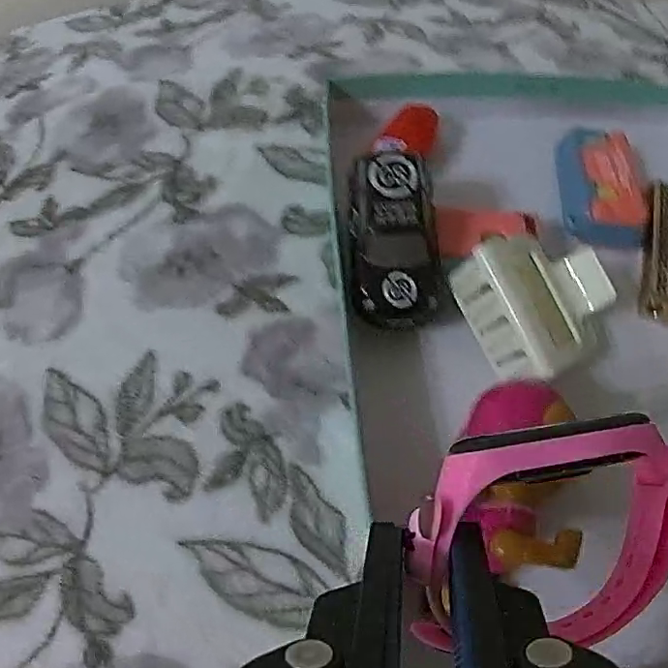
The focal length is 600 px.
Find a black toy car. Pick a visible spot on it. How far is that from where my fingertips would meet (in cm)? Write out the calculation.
Where the fingertips would meet: pixel (415, 543), depth ≈ 13.1 cm
Black toy car: pixel (395, 258), depth ≈ 20.9 cm
Ahead = object depth - fingertip depth = 20.9 - 13.1 = 7.8 cm
Right of the fingertips ≈ -0.7 cm
Down from the fingertips ≈ -8.1 cm
Straight-line distance = √(ahead² + right² + down²) = √(7.8² + (-0.7)² + (-8.1)²) = 11.3 cm
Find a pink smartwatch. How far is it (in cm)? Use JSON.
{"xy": [534, 455], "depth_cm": 11.8}
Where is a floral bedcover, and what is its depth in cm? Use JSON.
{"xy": [2, 428], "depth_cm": 20.4}
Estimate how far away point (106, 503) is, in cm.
19.5
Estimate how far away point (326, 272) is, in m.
0.25
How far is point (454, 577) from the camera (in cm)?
10.2
